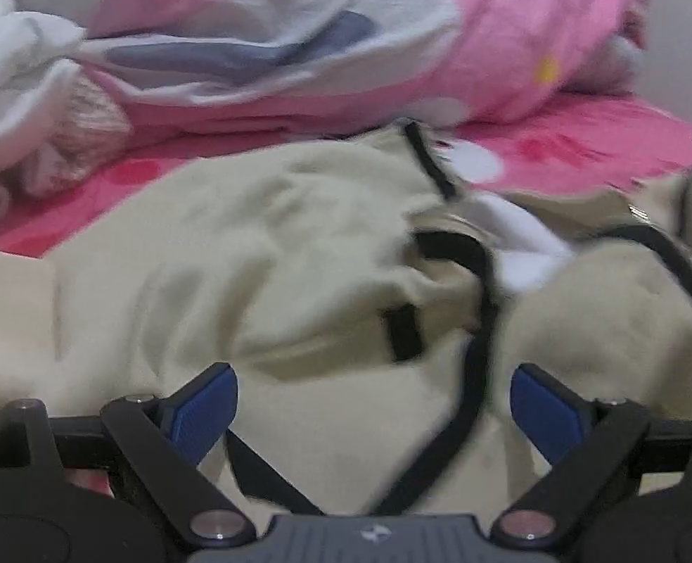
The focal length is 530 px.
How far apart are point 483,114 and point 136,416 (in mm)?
537

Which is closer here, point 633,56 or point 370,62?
point 370,62

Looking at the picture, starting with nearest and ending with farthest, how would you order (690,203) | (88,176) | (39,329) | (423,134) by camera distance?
(39,329)
(690,203)
(423,134)
(88,176)

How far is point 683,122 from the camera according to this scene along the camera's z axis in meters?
0.76

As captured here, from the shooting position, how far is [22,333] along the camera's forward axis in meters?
0.21

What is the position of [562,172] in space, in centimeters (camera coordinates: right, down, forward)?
(22.2, -11.0, 49.9)

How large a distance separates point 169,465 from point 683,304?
20.2 centimetres

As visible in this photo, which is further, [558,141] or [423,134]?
[558,141]

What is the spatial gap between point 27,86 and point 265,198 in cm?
22.0

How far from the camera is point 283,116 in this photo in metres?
0.48

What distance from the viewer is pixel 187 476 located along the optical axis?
2.96 inches

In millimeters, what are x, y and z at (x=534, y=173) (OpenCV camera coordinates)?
(186, -105, 489)

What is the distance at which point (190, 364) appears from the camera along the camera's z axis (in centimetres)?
21.0

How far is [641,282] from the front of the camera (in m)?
0.19

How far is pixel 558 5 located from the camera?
1.962 feet

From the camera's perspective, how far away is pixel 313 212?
0.27 metres

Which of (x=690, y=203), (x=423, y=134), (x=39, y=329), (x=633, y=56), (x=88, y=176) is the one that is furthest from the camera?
(x=633, y=56)

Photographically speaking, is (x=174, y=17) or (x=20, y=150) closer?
(x=20, y=150)

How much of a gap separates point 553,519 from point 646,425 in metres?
0.04

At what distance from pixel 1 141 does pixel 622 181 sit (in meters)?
0.57

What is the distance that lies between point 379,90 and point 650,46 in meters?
1.63

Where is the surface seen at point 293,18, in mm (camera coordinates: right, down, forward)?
(-48, -230, 422)

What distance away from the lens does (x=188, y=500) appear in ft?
0.23
